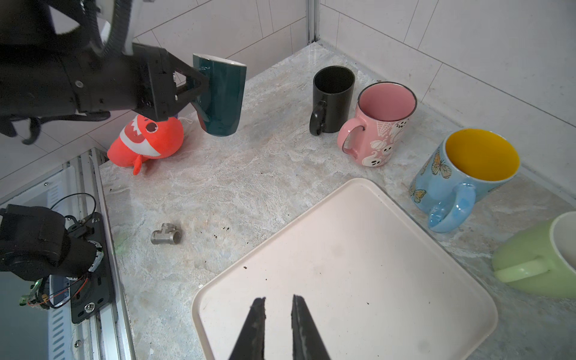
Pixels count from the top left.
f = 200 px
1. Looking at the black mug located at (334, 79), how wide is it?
about 74 mm
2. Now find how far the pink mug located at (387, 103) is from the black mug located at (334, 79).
about 127 mm
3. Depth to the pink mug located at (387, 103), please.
about 354 mm
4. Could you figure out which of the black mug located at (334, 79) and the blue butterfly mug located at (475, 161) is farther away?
the black mug
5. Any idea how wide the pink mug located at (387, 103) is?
about 85 mm
